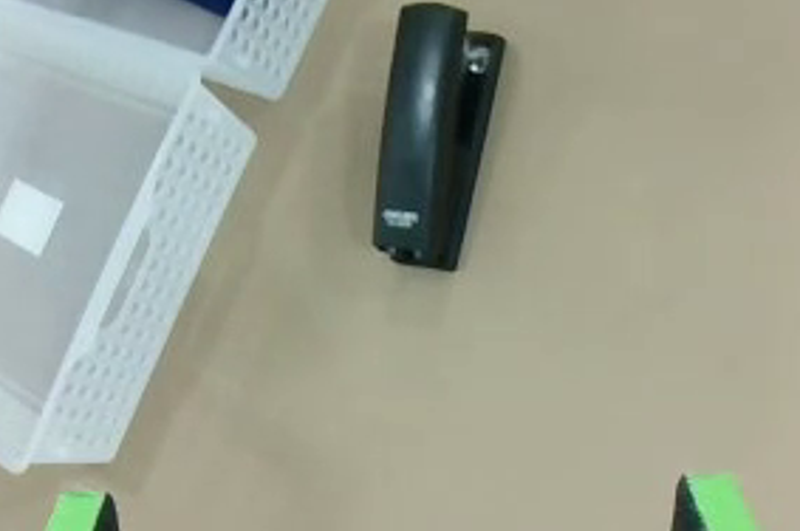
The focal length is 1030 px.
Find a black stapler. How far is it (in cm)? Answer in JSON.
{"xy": [448, 69], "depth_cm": 44.9}
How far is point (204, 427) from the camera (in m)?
0.508
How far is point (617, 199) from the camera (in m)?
0.451
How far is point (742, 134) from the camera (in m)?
0.434
